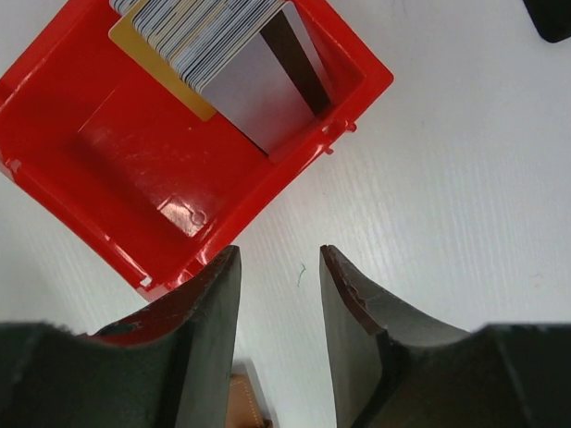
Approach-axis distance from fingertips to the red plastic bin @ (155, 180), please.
The red plastic bin @ (155, 180): 92 millimetres.
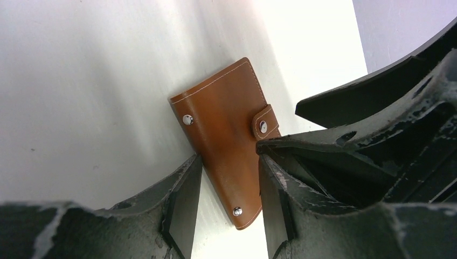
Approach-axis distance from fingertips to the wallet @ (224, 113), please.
The wallet @ (224, 113): 30 millimetres.
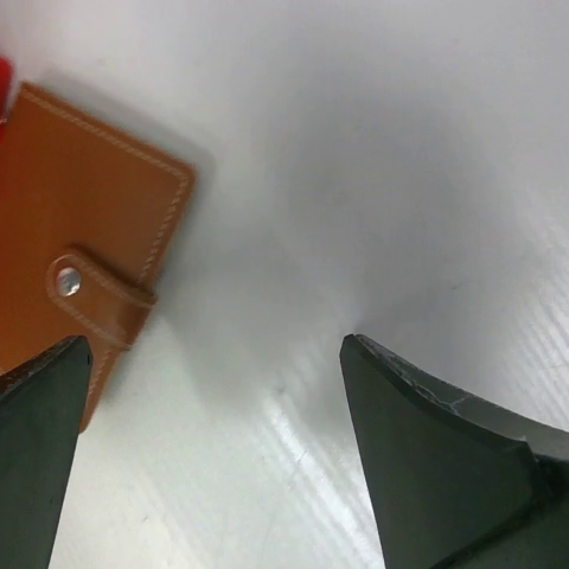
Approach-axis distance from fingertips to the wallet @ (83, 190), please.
The wallet @ (83, 190): 53 millimetres.
